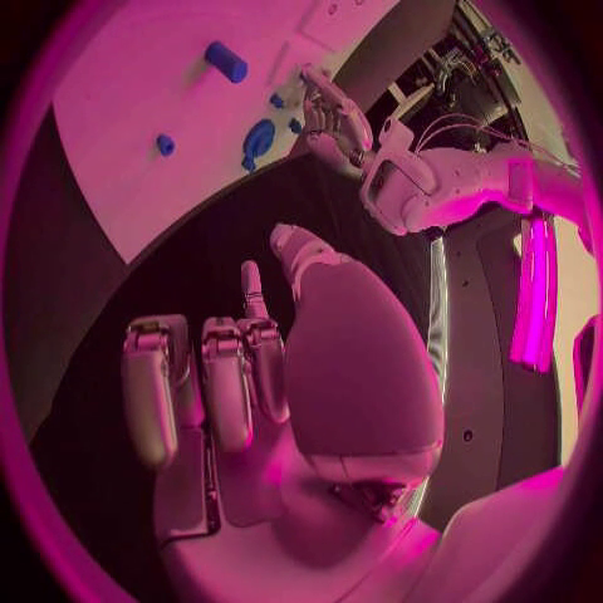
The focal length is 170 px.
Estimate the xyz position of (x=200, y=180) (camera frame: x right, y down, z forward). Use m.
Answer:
(-0.140, -0.141, 0.202)

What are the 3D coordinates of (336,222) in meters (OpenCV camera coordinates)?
(0.234, -0.367, 0.947)

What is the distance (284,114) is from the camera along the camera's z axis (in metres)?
0.227

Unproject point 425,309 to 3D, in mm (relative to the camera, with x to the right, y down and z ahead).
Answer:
(1325, 74, 1448)

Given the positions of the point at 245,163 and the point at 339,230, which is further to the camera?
the point at 339,230

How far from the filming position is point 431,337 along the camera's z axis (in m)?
1.366

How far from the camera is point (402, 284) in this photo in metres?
1.263

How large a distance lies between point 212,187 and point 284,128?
0.165 m

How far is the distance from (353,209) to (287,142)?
90.0 cm

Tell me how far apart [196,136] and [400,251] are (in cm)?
161.8

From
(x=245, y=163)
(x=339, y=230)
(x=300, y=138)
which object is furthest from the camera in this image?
(x=339, y=230)

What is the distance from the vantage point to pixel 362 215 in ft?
3.678

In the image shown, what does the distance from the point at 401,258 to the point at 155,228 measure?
5.364 feet

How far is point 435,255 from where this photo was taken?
1.811 metres

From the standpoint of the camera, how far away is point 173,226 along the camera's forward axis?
8.84 inches

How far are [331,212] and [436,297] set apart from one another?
1.542 m

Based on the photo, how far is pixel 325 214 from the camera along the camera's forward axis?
91.5cm

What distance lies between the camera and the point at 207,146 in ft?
0.534

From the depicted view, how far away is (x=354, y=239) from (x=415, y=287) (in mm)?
884

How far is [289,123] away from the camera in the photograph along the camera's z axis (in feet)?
0.852

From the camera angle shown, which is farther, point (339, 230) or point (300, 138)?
point (339, 230)

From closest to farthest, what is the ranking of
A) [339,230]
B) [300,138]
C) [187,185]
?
[187,185] < [300,138] < [339,230]
